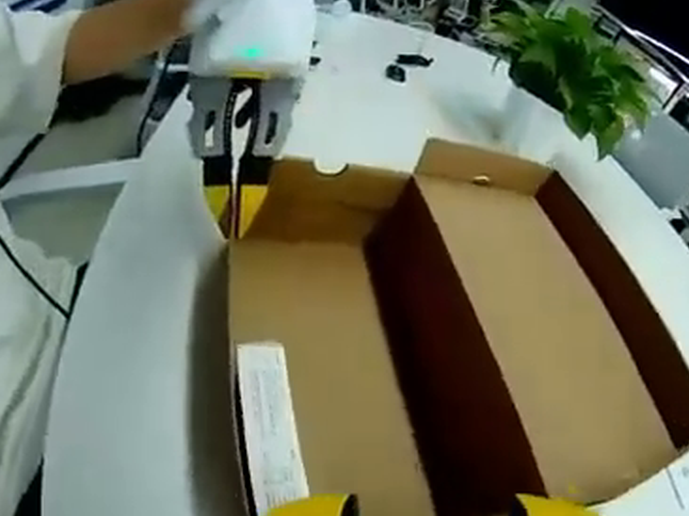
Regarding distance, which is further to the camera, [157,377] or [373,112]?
[373,112]

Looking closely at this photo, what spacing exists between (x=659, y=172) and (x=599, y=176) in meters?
0.949

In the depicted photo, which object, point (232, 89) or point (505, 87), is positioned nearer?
point (232, 89)

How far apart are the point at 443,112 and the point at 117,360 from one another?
736mm

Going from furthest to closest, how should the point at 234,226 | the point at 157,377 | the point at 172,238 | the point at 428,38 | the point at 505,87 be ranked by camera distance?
the point at 428,38 → the point at 505,87 → the point at 172,238 → the point at 234,226 → the point at 157,377

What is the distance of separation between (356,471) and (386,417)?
0.050 metres

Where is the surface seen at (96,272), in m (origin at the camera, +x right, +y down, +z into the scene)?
(-0.225, 0.003, 0.308)

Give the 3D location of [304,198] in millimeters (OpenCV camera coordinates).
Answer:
(-35, -51, 337)

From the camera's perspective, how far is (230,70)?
210mm

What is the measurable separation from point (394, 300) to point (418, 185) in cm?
10.6

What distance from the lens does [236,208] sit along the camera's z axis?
0.289 meters

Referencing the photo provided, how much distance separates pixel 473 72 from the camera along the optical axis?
3.850 feet

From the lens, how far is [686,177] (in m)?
1.254

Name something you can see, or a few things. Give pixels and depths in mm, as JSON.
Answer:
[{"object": "counter", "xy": [144, 390], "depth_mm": 249}, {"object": "shoe box", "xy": [426, 349], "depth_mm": 297}, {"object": "white carton", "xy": [272, 428], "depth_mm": 185}]

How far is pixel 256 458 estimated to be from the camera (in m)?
0.171

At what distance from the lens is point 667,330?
0.755 feet

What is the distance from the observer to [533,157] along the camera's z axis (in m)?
0.727

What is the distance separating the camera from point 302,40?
0.718 feet
